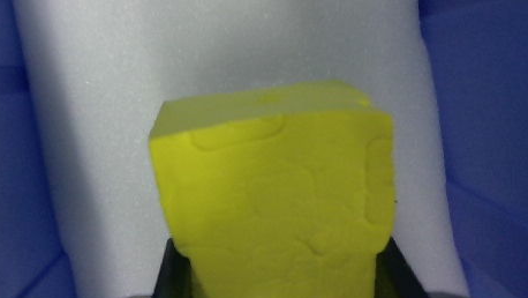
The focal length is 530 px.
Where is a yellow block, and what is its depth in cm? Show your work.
Pixel: (276, 188)
Endpoints: (170, 230), (393, 202)
Size in the image = √((393 - 170)² + (230 - 202)²) = 225 px
True size ≈ 5.6 cm
Distance from the camera = focal length × true size / size in the image = 530 × 5.6 / 225 = 13.2 cm
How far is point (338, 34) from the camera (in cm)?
22.6
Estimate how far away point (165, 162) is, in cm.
12.8
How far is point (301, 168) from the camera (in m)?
0.129
